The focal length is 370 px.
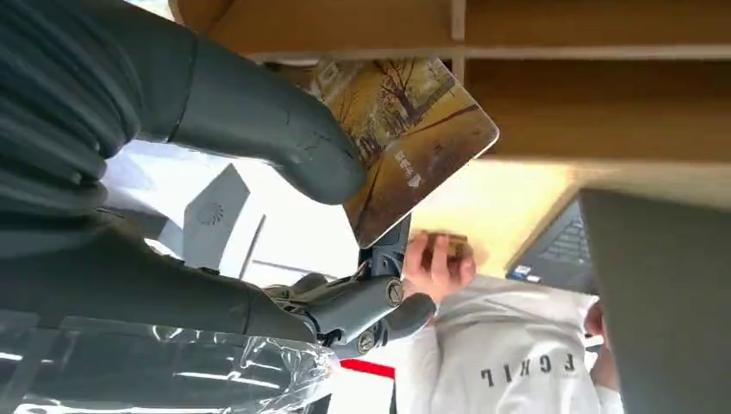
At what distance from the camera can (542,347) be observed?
2.570 feet

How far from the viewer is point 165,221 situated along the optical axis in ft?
10.27

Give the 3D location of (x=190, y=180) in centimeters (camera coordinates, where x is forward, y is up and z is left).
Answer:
(234.7, 18.5, 110.7)

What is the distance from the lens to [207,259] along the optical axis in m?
1.24

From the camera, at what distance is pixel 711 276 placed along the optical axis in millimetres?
283

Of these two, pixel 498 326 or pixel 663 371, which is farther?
pixel 498 326

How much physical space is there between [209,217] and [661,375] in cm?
130.9

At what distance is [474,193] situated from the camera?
0.41m

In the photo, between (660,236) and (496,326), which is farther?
(496,326)

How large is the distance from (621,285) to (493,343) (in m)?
0.56

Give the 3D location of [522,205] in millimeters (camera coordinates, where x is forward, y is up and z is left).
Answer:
(405, 5, -171)

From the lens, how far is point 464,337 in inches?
32.03

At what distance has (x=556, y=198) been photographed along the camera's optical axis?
1.247 ft

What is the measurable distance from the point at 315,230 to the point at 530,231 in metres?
0.33

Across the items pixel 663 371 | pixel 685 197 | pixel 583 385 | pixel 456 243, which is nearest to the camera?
pixel 663 371

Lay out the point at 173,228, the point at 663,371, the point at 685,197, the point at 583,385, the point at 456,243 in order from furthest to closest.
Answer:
the point at 173,228
the point at 583,385
the point at 456,243
the point at 685,197
the point at 663,371

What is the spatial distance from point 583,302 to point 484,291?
219mm

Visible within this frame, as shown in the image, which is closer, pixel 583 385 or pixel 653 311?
pixel 653 311

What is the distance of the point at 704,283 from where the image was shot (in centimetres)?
27.8

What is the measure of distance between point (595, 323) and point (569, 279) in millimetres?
89

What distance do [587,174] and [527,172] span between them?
0.05m

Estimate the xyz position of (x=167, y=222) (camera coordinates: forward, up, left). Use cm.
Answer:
(313.6, -10.2, 167.8)

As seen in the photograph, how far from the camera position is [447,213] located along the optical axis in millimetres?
460
